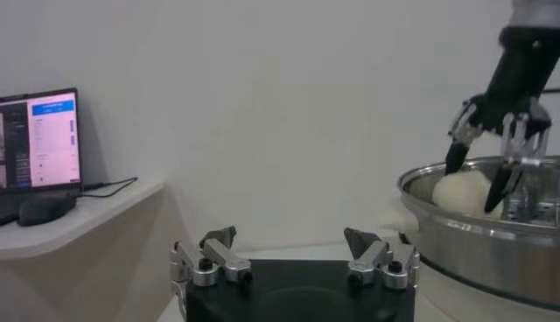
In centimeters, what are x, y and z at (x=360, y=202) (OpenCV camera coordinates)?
(18.9, 9.7, 69.0)

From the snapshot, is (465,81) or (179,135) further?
(179,135)

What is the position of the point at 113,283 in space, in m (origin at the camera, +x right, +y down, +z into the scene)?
(-0.479, 0.347, 0.813)

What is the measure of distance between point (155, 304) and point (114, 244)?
0.207 metres

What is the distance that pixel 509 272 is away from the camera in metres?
0.260

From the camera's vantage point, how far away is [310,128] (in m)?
0.676

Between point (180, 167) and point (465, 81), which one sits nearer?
point (465, 81)

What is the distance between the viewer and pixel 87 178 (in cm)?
76.8

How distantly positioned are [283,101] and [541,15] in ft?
1.530

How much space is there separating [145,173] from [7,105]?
1.277ft

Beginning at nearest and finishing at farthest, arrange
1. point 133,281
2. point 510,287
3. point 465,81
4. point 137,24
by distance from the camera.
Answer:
point 510,287
point 465,81
point 137,24
point 133,281

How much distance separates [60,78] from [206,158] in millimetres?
431

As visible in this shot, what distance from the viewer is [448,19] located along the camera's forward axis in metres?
0.605

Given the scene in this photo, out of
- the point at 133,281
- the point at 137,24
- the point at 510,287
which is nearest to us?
the point at 510,287

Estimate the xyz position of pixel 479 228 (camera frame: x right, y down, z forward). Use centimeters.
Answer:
(18.8, 6.3, 26.9)

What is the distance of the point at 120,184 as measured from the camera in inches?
28.65

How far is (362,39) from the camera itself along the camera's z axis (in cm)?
63.2

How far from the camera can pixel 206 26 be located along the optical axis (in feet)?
2.183

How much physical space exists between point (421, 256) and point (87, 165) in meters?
0.808

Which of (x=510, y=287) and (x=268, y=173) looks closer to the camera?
(x=510, y=287)

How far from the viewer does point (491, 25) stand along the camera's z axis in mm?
596

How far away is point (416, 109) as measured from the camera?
641 mm

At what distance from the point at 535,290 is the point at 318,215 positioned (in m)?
0.474
